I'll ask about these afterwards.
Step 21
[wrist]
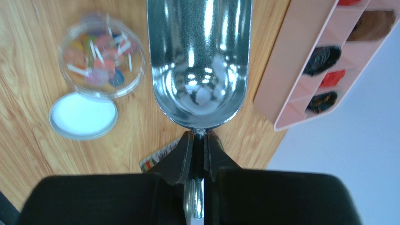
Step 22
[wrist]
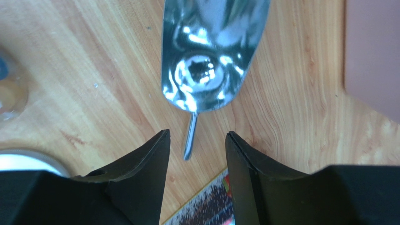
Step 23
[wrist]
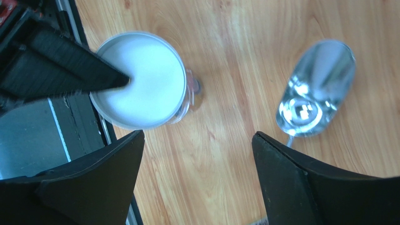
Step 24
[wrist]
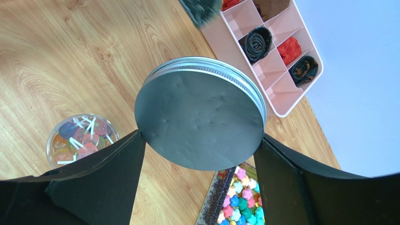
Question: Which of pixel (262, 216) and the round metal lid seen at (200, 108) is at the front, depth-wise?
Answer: The round metal lid seen at (200, 108)

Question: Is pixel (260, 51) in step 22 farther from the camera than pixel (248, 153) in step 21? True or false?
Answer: False

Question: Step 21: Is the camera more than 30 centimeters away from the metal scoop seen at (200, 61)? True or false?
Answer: False

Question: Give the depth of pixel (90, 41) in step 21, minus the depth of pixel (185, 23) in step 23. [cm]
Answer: -10.9 centimeters

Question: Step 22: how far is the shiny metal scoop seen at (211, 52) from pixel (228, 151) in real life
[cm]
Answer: Approximately 7.0 centimeters

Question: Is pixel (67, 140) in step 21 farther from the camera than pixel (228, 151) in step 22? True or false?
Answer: True

